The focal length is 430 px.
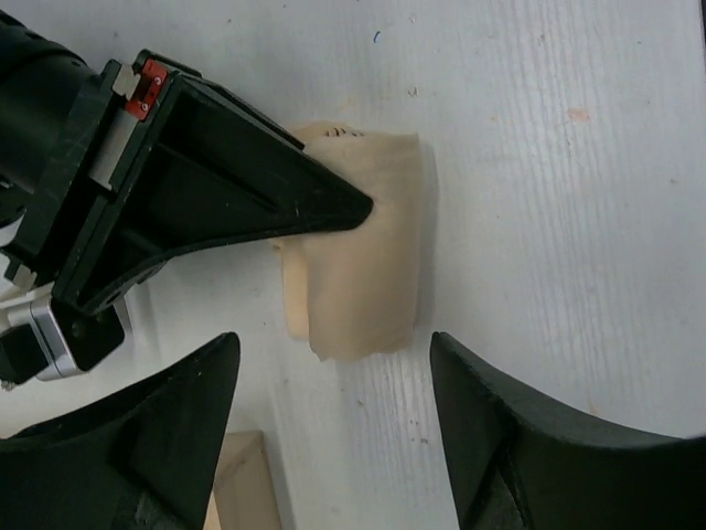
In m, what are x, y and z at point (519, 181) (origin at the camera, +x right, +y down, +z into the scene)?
(0.069, -0.038, 0.187)

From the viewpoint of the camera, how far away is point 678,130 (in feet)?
0.559

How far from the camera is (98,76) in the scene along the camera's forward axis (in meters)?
0.138

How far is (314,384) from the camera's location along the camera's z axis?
0.718ft

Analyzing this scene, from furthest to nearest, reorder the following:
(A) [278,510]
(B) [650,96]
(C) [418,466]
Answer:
(A) [278,510]
(C) [418,466]
(B) [650,96]

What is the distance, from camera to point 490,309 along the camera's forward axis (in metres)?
0.195

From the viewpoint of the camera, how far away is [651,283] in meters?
0.178

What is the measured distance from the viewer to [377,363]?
8.28 inches

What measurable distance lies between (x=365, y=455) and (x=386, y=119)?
0.538ft

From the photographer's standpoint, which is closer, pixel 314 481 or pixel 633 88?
pixel 633 88

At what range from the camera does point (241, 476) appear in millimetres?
205

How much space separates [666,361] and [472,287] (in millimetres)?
85

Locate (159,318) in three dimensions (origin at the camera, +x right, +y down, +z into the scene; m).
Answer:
(-0.112, 0.028, 0.238)

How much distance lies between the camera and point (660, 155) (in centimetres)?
17.3

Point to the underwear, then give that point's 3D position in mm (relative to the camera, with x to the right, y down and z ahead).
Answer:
(365, 260), at (2, -3, 175)

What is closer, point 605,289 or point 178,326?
point 605,289

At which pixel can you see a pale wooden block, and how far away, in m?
[241, 477], 0.204 m

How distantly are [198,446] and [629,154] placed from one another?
0.190 m

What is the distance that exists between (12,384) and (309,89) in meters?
0.189
